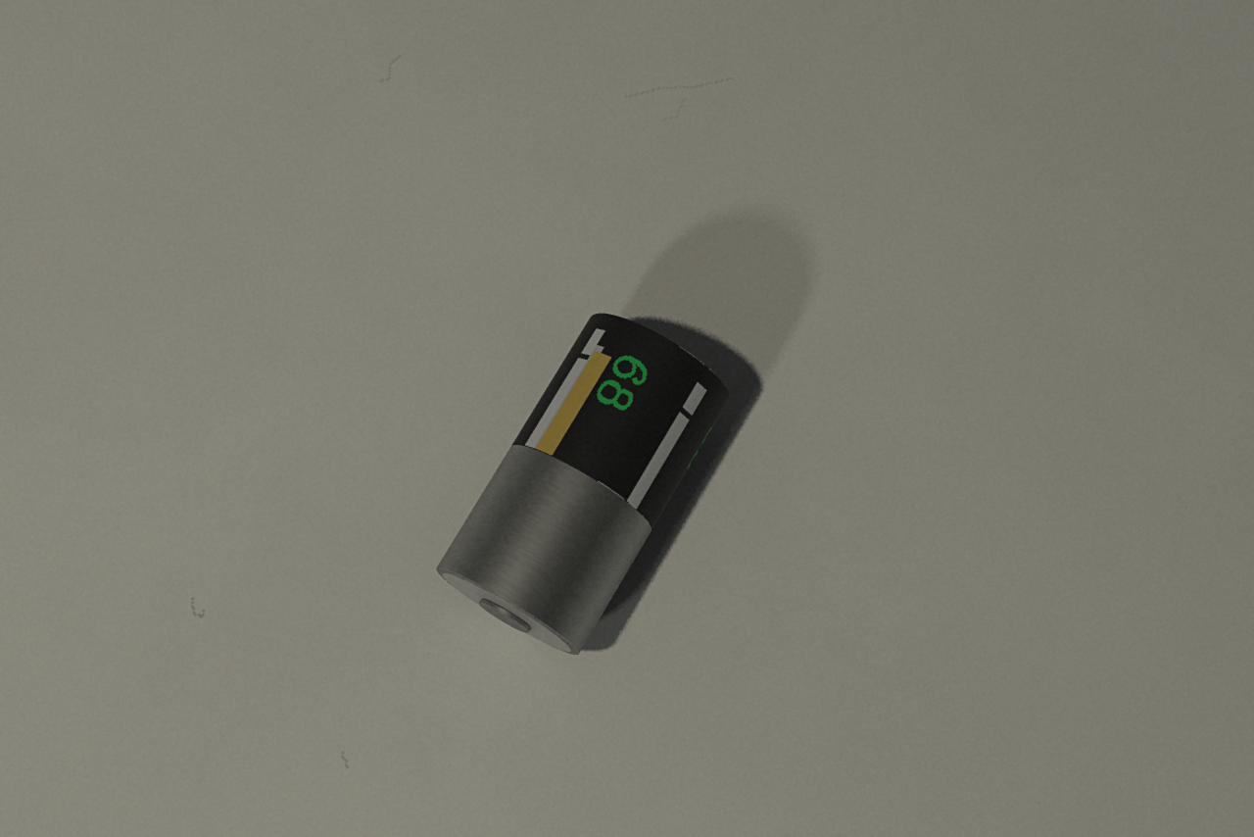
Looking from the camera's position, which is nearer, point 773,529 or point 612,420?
point 612,420

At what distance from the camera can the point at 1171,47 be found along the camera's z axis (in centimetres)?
46.1

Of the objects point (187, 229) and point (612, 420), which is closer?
point (612, 420)

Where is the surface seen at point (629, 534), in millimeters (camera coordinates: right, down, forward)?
(0, 23, 407)

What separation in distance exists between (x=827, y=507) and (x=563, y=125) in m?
0.10

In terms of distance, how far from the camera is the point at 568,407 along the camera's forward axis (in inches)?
16.06

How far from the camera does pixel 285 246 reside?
1.471 feet

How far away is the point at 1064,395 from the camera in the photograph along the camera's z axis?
1.446 feet

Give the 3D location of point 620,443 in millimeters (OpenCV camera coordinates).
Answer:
(-1, 5, 404)

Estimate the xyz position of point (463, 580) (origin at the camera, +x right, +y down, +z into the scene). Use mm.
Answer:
(-32, 31, 402)

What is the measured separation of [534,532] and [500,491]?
1.3 cm

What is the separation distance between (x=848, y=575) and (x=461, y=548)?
83 millimetres

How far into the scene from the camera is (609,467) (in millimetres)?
403

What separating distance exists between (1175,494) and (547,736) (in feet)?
0.46

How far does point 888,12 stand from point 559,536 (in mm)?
148

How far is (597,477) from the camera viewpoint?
40.2 cm

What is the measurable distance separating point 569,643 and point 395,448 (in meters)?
0.06

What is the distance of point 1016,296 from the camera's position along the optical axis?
446 millimetres

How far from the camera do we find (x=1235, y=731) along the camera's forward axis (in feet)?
1.39

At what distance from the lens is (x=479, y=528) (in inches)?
15.91
